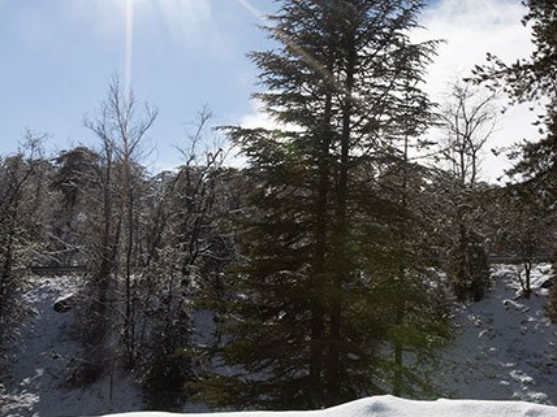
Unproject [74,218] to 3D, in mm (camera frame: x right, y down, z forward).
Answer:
(-17539, 858, 47920)

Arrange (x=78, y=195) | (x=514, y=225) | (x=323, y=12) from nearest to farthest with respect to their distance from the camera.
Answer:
1. (x=514, y=225)
2. (x=323, y=12)
3. (x=78, y=195)

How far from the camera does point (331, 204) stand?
12.2m

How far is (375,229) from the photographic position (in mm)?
11846

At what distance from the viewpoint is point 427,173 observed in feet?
39.2

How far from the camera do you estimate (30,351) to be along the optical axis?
1018 inches

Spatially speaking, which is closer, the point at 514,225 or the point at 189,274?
the point at 514,225

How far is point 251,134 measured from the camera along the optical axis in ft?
40.8

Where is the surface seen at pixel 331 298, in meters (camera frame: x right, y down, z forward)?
(1.16, 1.91, 11.35)

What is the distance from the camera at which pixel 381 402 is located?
3.84 metres

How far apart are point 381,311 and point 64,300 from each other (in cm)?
2167

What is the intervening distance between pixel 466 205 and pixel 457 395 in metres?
6.99

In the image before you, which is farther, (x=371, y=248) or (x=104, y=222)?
(x=104, y=222)

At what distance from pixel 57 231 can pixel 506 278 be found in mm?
40146

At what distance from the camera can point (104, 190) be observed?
24.5 meters

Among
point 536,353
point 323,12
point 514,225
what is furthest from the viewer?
point 536,353

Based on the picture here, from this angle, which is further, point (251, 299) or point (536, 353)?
point (536, 353)

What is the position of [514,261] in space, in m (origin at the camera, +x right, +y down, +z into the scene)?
(10.79, 2.43, 23.57)

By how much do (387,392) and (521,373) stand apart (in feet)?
27.8

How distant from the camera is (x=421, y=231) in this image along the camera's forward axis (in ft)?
40.6

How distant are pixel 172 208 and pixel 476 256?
15.5 metres

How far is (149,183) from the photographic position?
30.7 meters

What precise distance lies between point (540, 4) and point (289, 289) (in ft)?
24.7
